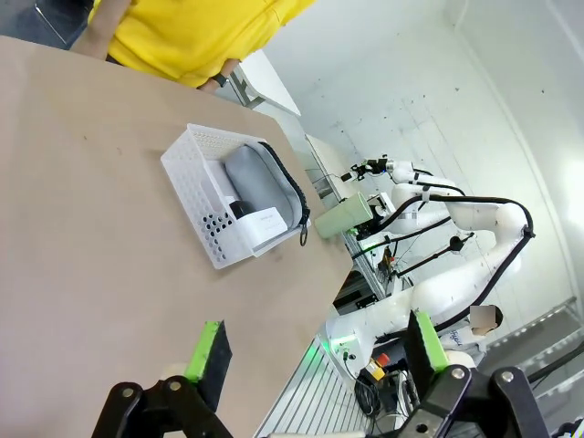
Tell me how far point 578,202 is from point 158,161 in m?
3.302

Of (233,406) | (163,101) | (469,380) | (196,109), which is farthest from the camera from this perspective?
(196,109)

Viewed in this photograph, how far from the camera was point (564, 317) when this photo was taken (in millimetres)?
2655

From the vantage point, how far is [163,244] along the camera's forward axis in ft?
1.318

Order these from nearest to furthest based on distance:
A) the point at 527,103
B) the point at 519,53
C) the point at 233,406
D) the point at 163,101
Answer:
1. the point at 233,406
2. the point at 163,101
3. the point at 519,53
4. the point at 527,103

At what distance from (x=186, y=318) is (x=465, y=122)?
3.416m

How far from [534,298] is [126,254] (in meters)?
3.992

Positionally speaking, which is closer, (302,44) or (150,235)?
(150,235)

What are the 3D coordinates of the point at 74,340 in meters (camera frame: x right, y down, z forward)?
(-0.193, 0.103, 0.236)

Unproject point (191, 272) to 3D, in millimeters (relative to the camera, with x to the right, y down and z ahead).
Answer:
(-134, 64, 422)

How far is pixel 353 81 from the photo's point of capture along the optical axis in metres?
3.338

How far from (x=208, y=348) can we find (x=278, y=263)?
540 millimetres

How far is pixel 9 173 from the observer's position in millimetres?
236

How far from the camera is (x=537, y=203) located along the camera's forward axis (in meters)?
2.816

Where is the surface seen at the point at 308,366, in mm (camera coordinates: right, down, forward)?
(44, 375, 820)

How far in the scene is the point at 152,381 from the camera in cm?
28.7

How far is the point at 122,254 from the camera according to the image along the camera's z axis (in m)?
0.336

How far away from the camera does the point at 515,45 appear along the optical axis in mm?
1954

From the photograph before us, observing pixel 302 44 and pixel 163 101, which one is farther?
pixel 302 44

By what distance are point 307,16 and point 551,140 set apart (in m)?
2.390

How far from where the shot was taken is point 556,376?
209.7cm

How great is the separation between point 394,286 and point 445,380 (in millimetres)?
2447

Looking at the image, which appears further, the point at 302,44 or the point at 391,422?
the point at 302,44
